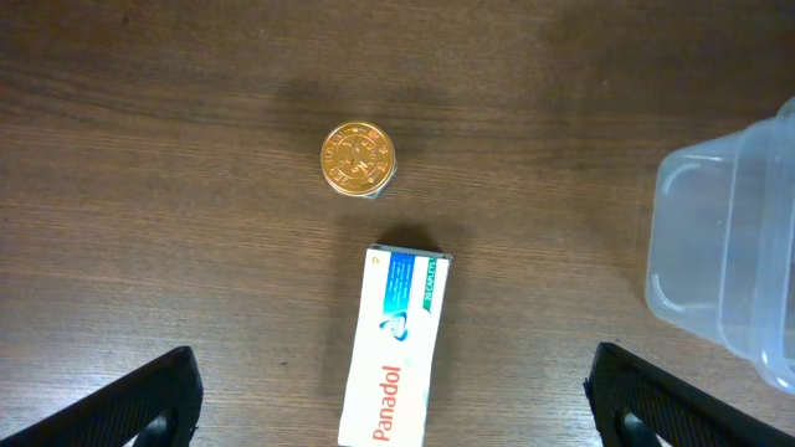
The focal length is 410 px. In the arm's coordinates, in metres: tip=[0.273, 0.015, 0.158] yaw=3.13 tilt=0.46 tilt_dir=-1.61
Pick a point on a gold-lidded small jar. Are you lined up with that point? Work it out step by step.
Gold-lidded small jar: at (357, 153)
Where the gripper would land: (393, 285)
Error right in the image ≈ -0.020 m
Error up in the image ≈ 0.073 m
Image right, in the arm's axes = (cos(yaw), sin(yaw)) = (cos(3.13), sin(3.13)) = (-1.000, 0.012)
Image up, in the arm's axes = (-sin(yaw), cos(yaw)) = (-0.012, -1.000)
Move = error right * image right + error up * image up = -0.020 * (-1.000, 0.012) + 0.073 * (-0.012, -1.000) = (0.019, -0.073) m
Target = tip + move = (0.273, 0.015) + (0.019, -0.073) = (0.292, -0.058) m
Length of the move = sqrt(0.019^2 + (-0.073)^2) = 0.075 m
Lined up (within 0.02 m)? 0.075 >= 0.02, so no
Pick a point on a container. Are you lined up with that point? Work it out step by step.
Container: at (727, 286)
Where the gripper would land: (393, 285)
Error right in the image ≈ 0.165 m
Error up in the image ≈ 0.006 m
Image right, in the arm's axes = (cos(yaw), sin(yaw)) = (cos(3.13), sin(3.13)) = (-1.000, 0.012)
Image up, in the arm's axes = (-sin(yaw), cos(yaw)) = (-0.012, -1.000)
Move = error right * image right + error up * image up = 0.165 * (-1.000, 0.012) + 0.006 * (-0.012, -1.000) = (-0.165, -0.004) m
Target = tip + move = (0.273, 0.015) + (-0.165, -0.004) = (0.108, 0.011) m
Length of the move = sqrt((-0.165)^2 + (-0.004)^2) = 0.165 m
Lined up (within 0.02 m)? 0.165 >= 0.02, so no
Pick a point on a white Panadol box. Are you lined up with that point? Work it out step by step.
White Panadol box: at (385, 409)
Where the gripper would land: (393, 285)
Error right in the image ≈ -0.004 m
Error up in the image ≈ -0.071 m
Image right, in the arm's axes = (cos(yaw), sin(yaw)) = (cos(3.13), sin(3.13)) = (-1.000, 0.012)
Image up, in the arm's axes = (-sin(yaw), cos(yaw)) = (-0.012, -1.000)
Move = error right * image right + error up * image up = -0.004 * (-1.000, 0.012) + (-0.071) * (-0.012, -1.000) = (0.005, 0.071) m
Target = tip + move = (0.273, 0.015) + (0.005, 0.071) = (0.278, 0.086) m
Length of the move = sqrt(0.005^2 + 0.071^2) = 0.071 m
Lined up (within 0.02 m)? 0.071 >= 0.02, so no
